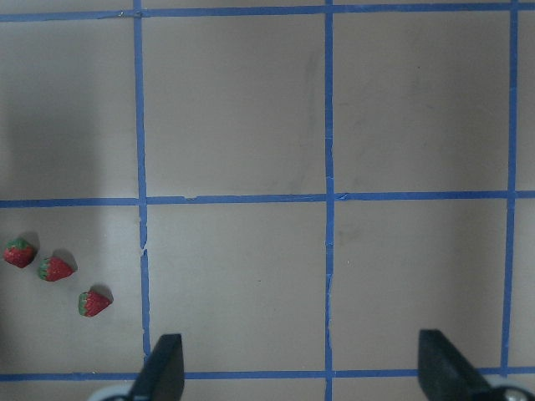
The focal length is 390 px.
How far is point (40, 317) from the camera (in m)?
0.519
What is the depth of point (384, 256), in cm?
51.5
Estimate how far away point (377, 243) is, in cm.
51.3
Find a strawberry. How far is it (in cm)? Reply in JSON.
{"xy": [19, 254], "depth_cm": 48.7}
